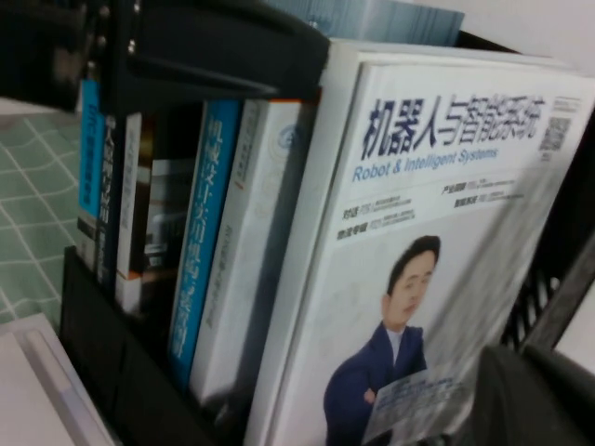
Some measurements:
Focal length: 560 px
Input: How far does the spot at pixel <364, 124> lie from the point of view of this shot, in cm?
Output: Roughly 23.6 centimeters.
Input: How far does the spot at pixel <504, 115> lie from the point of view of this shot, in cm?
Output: Roughly 31.3 centimeters.
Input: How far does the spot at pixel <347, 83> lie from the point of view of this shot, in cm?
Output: Roughly 22.7 centimeters.
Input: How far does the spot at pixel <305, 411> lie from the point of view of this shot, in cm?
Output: Roughly 30.9 centimeters.
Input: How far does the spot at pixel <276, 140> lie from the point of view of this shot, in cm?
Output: Roughly 23.9 centimeters.
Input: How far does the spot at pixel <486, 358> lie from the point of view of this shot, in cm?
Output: Roughly 10.9 centimeters.
